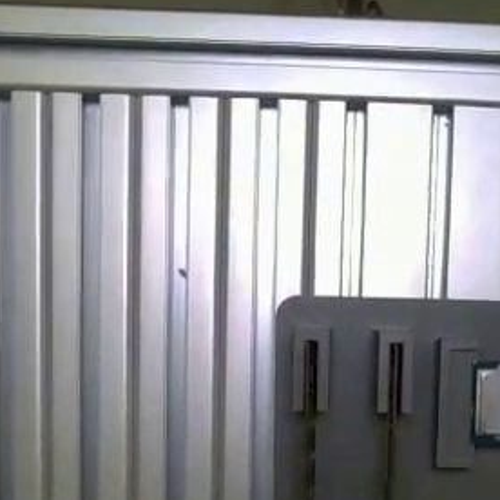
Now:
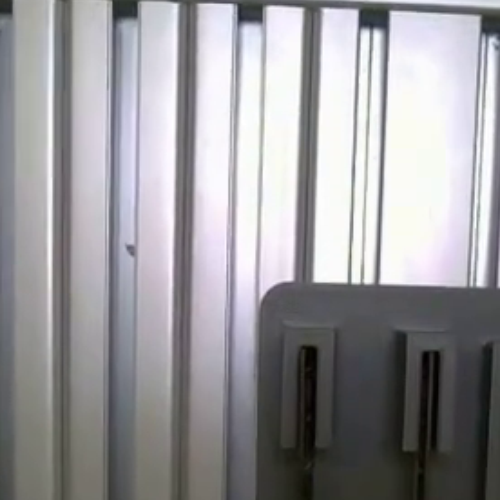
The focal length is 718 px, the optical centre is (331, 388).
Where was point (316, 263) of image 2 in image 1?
[316, 282]
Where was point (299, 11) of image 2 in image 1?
[303, 103]
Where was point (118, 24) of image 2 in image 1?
[174, 114]
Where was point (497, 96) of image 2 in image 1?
[444, 161]
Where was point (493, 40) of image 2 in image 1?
[443, 120]
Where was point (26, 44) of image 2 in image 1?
[109, 129]
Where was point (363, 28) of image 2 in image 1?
[349, 113]
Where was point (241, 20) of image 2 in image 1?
[262, 110]
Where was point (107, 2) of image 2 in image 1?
[167, 98]
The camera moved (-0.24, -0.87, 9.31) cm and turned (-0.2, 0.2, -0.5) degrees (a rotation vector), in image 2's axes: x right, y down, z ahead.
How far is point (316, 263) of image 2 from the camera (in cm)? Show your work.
Match in image 1: (316, 282)
Lens distortion: small
Corrected for the turn = (316, 282) rotated by (0.2, -0.2, 0.5) degrees = (314, 279)
Disparity in y = 279 - 263 = 16 px
Pixels from centre = 279 - 388 = -109 px
Depth = (focal length * move down - pixels from centre * move ahead) / disparity = (718 * (-0.87) - (-109) * 9.31) / 16 = (-624.66 - (-1014.79)) / 16 = 390.13 / 16 = 24.4 cm
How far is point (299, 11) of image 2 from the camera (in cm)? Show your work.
Match in image 1: (303, 103)
Lens distortion: small
Corrected for the turn = (303, 103) rotated by (0.2, -0.2, 0.5) degrees = (303, 100)
Disparity in y = 100 - 11 = 89 px
Pixels from centre = 100 - 388 = -288 px
Depth = (focal length * move down - pixels from centre * move ahead) / disparity = (718 * (-0.87) - (-288) * 9.31) / 89 = (-624.66 - (-2681.28)) / 89 = 2056.62 / 89 = 23.1 cm
